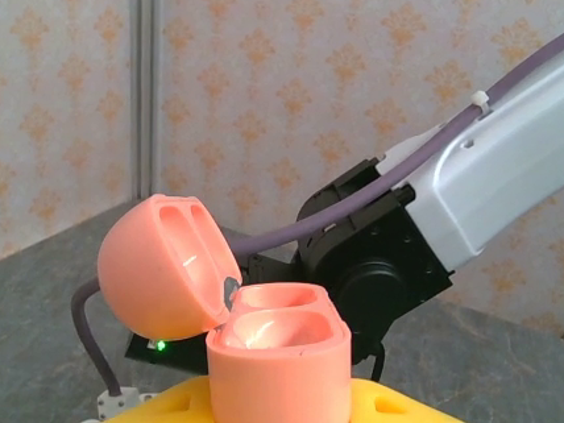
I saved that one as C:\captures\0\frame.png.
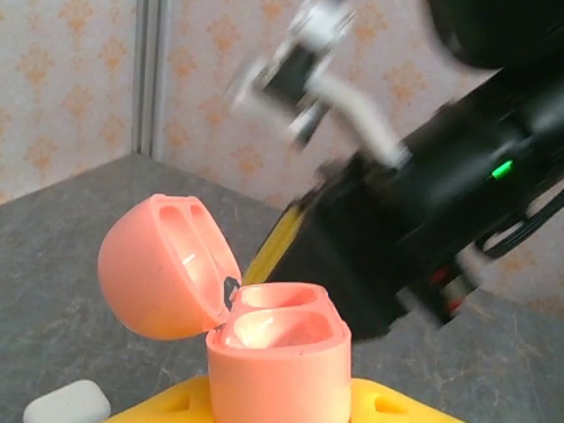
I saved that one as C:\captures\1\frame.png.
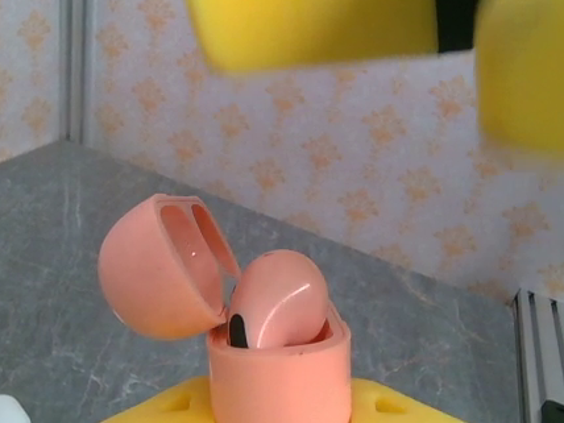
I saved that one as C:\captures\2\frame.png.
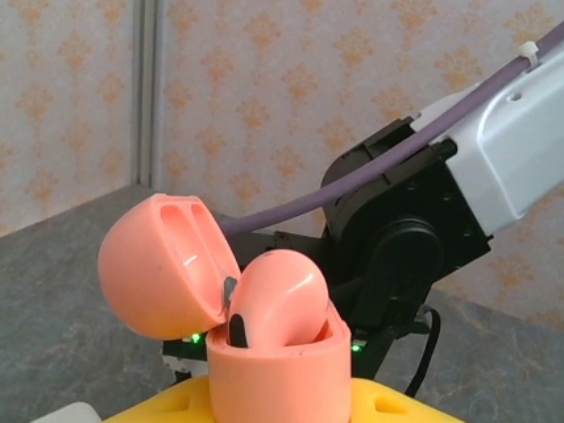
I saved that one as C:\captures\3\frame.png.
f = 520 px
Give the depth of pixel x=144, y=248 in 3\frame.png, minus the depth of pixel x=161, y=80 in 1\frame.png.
-788 millimeters
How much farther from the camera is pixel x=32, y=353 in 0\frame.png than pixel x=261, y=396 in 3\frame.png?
464 millimeters
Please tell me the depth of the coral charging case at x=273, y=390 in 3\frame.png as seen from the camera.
66 millimeters
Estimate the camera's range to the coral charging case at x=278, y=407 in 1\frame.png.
67 millimeters
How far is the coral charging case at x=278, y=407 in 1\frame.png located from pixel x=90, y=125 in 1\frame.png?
805 millimeters
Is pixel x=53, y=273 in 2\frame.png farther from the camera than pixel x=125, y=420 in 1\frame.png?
Yes
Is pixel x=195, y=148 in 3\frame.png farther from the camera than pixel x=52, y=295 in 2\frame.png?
Yes
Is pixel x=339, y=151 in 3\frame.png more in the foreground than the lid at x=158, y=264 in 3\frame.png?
No
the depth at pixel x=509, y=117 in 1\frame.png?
212 millimeters
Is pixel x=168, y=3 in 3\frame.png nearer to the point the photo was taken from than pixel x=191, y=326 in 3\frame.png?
No
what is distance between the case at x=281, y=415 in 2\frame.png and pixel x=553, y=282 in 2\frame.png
721 millimeters
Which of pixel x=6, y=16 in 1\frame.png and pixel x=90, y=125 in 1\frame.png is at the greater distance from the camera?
Pixel x=90, y=125 in 1\frame.png
